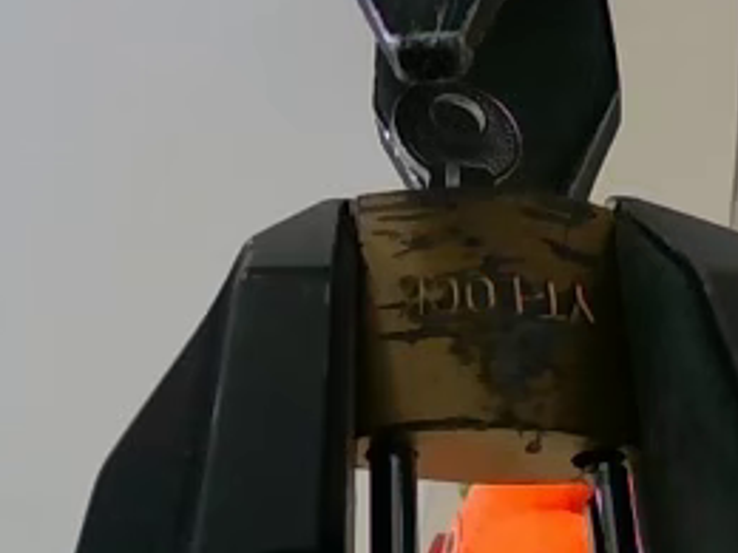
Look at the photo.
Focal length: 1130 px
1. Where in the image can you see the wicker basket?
I'd need a view that shows the wicker basket, and this one doesn't.
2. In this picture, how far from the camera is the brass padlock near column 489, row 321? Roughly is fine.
The camera is 0.09 m from the brass padlock near column 489, row 321.
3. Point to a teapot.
I don't see any teapot in this image.
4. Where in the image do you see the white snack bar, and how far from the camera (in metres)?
There isn't a white snack bar in this view.
